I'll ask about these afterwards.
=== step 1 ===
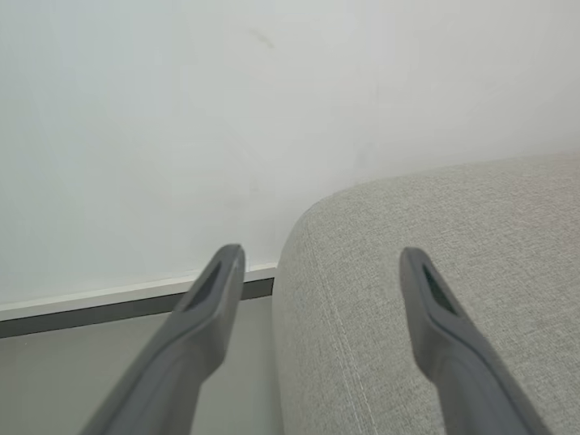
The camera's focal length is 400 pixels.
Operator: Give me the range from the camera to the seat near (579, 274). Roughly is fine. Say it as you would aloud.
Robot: Two hundred seventeen millimetres
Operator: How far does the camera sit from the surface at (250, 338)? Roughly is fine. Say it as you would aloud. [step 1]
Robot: Six hundred fifty-six millimetres
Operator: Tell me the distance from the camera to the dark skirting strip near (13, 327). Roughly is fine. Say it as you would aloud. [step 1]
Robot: Six hundred ninety-five millimetres
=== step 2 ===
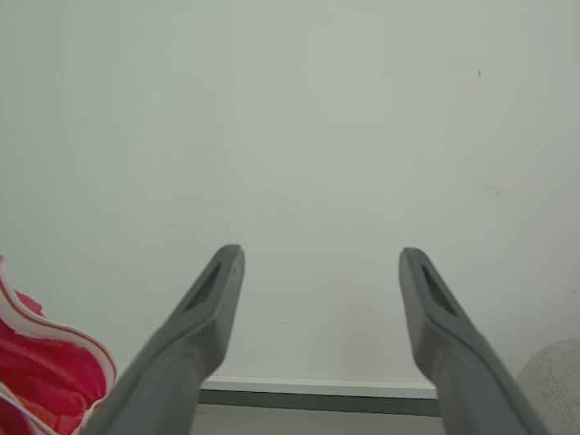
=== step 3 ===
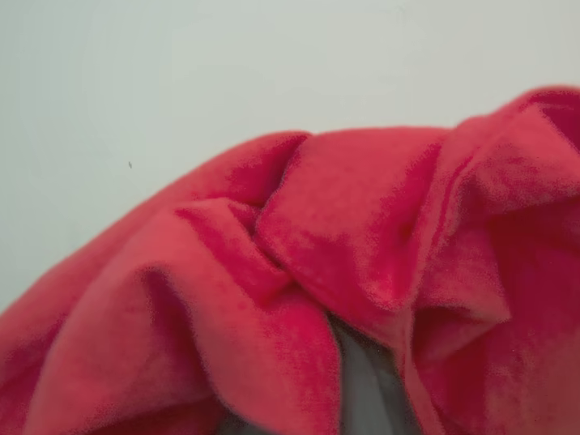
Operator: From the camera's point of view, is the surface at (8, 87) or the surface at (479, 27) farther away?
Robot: The surface at (479, 27)
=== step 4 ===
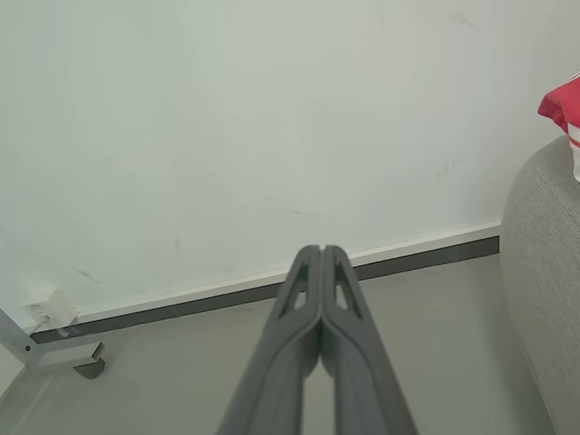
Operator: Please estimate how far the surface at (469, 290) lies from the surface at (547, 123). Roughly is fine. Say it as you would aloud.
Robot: Three hundred nine millimetres
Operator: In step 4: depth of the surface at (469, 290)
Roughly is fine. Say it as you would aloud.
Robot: Six hundred ninety-three millimetres
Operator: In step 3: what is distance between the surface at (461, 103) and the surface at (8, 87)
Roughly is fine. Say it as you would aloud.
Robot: Six hundred sixty-nine millimetres
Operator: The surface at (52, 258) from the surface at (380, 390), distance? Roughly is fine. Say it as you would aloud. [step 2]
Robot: Six hundred seventy-seven millimetres
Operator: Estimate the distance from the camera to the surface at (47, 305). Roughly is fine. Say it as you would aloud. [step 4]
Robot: Nine hundred seventy-seven millimetres
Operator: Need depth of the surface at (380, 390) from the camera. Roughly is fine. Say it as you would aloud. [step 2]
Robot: Seven hundred four millimetres
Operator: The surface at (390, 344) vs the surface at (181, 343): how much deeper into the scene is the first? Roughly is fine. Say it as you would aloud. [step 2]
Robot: Six hundred two millimetres
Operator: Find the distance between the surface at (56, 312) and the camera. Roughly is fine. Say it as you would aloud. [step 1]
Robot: Six hundred ninety-four millimetres
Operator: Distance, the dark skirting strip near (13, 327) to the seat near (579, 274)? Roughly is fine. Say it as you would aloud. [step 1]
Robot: Eight hundred eleven millimetres
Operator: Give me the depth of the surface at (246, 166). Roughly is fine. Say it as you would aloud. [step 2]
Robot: Six hundred forty-four millimetres
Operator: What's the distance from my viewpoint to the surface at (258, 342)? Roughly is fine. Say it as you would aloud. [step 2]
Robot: Seven hundred fifty-one millimetres
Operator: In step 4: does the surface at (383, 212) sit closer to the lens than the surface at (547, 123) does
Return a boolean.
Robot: False
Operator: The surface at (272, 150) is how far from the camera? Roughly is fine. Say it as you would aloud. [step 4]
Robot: Seven hundred five millimetres
